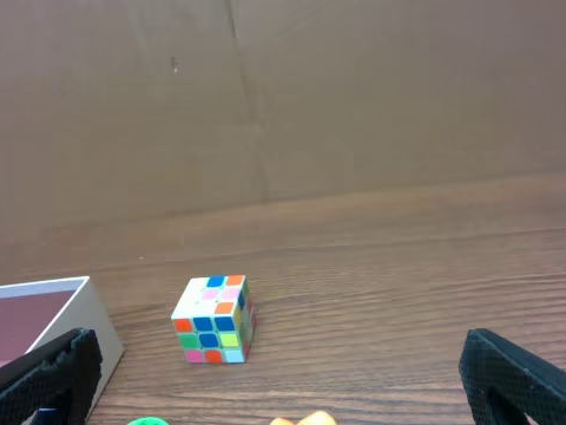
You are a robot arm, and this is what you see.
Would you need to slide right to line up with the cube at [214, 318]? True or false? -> false
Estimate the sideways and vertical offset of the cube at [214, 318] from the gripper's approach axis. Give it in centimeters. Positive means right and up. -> [-5.2, -14.4]
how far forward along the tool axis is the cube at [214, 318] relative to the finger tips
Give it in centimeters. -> 18.2
